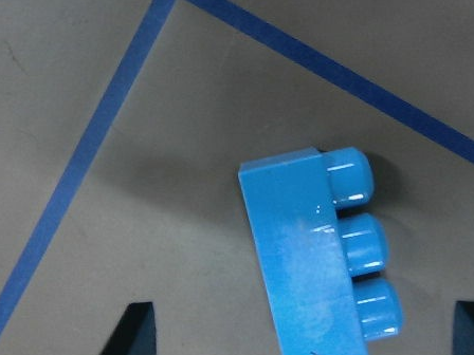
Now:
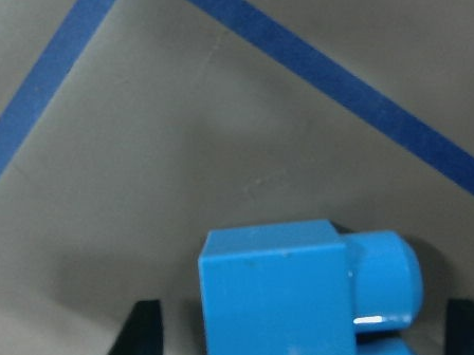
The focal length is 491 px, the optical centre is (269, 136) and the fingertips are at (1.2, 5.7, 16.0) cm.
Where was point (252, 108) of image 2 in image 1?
[258, 80]
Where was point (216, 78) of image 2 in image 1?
[234, 63]
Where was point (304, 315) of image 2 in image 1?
[303, 197]
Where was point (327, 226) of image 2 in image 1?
[313, 150]
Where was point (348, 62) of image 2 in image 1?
[318, 46]
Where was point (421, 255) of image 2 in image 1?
[372, 160]
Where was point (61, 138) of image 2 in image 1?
[142, 109]
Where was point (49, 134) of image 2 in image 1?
[133, 107]
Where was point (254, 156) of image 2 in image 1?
[263, 111]
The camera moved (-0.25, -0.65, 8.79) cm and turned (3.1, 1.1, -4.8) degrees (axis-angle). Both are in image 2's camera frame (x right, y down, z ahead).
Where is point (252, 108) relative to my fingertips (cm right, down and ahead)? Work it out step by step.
Same point in image 1: (258, 80)
Lens distortion: small
With the camera's turn undone = (258, 80) rotated by (-3.1, -1.1, 4.8) degrees = (252, 106)
Shift in y = 106 - 108 = -2 px, too small to triangulate
Depth by eye ≈ 15.1 cm
Right of the camera = (x - centre x) × depth / focal length = (252 - 269) × 15.1 / 491 = -0.5 cm
Down from the camera = (y - centre y) × depth / focal length = (108 - 136) × 15.1 / 491 = -0.9 cm
From the fingertips = (right, down, depth) - fingertips = (-0.5, -0.9, 15.1) - (1.2, 5.7, 16.0) = (-1.7, -6.6, -0.9) cm
Between the fingers? no
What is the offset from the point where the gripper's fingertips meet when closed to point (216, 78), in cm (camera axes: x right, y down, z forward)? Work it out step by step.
Same point in image 1: (234, 63)
Lens distortion: small
With the camera's turn undone = (234, 63) rotated by (-3.1, -1.1, 4.8) degrees = (230, 87)
Shift in x = 230 - 216 = 14 px
Pixels from centre = 230 - 269 = -39 px
Depth = (focal length × move right - pixels from centre × move ahead) / shift = (491 × (-0.25) - (-39) × 8.79) / 14 = (-122.75 - (-342.81)) / 14 = 220.06 / 14 = 15.7 cm
Right of the camera = (x - centre x) × depth / focal length = (216 - 269) × 15.7 / 491 = -1.7 cm
Down from the camera = (y - centre y) × depth / focal length = (78 - 136) × 15.7 / 491 = -1.9 cm
From the fingertips = (right, down, depth) - fingertips = (-1.7, -1.9, 15.7) - (1.2, 5.7, 16.0) = (-2.9, -7.6, -0.3) cm
Between the fingers? no
